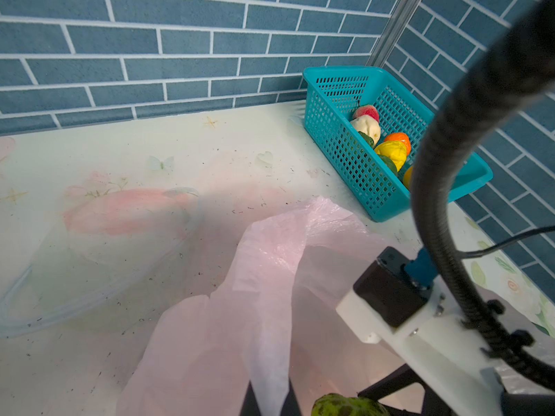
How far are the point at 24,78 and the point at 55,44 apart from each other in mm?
65

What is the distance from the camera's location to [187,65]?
1.478ft

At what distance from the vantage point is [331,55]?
2.057ft

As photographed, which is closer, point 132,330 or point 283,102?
point 132,330

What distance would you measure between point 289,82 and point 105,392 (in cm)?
64.3

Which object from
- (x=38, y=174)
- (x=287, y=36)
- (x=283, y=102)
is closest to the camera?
(x=38, y=174)

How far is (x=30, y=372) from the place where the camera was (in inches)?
8.35

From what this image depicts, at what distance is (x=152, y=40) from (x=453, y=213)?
684mm

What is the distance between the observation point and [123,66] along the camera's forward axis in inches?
15.49

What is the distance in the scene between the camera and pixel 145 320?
0.265m

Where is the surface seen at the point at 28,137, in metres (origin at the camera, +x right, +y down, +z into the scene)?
(-0.385, -0.101, 0.354)

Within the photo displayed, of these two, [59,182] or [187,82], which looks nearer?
[59,182]

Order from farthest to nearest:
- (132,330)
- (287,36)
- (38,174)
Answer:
(287,36)
(38,174)
(132,330)

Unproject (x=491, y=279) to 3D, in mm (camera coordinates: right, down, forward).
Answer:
(425, 134, 475)

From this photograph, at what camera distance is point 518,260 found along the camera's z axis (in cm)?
56.2

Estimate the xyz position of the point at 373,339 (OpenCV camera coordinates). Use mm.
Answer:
(48, 63, 117)

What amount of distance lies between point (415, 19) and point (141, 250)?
0.783 metres

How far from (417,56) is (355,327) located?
28.96 inches

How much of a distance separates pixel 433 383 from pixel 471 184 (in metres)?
0.444

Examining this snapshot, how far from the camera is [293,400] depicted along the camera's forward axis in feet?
0.215

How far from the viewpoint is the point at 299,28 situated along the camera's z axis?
52.4cm

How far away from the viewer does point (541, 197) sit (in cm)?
50.7

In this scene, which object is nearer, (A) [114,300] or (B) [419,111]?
(A) [114,300]
